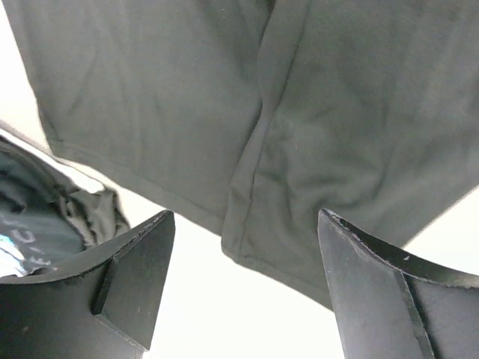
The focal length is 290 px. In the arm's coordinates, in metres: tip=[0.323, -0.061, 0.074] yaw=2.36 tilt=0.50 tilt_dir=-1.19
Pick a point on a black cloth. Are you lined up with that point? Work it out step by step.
Black cloth: at (250, 115)
Going straight down, the gripper lands at: (288, 156)
Error right in the image ≈ -0.027 m
Error up in the image ≈ 0.024 m
Image right, in the arm's axes = (cos(yaw), sin(yaw)) = (cos(2.36), sin(2.36)) = (-0.710, 0.704)
Image up, in the arm's axes = (-sin(yaw), cos(yaw)) = (-0.704, -0.710)
Move = error right × image right + error up × image up = -0.027 × (-0.710, 0.704) + 0.024 × (-0.704, -0.710) = (0.002, -0.036) m
Target = tip + move = (0.323, -0.061) + (0.002, -0.036) = (0.325, -0.097) m
Length of the move = √(0.002² + (-0.036)²) = 0.036 m
Lined up (within 0.02 m)? 0.036 ≥ 0.02, so no
